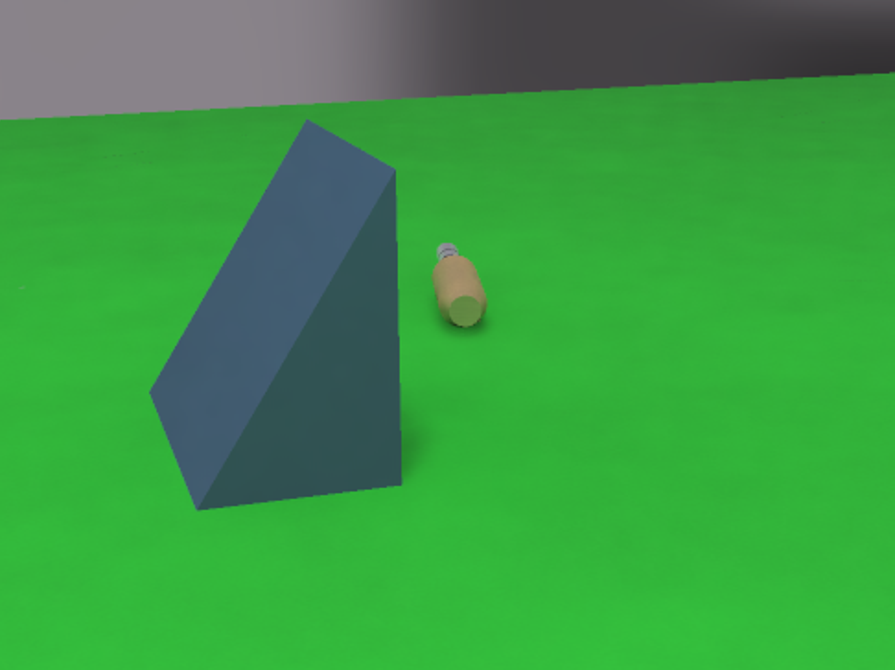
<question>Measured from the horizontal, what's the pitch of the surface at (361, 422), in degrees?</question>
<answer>90 deg</answer>
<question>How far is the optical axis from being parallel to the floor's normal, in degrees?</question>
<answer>74 deg</answer>
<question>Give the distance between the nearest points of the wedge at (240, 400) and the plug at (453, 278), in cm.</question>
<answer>4.4 cm</answer>
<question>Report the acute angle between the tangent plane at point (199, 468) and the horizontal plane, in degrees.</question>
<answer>57 deg</answer>
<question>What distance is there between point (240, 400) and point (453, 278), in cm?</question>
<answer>11.5 cm</answer>
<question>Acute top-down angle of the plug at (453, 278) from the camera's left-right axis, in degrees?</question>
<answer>86 deg</answer>
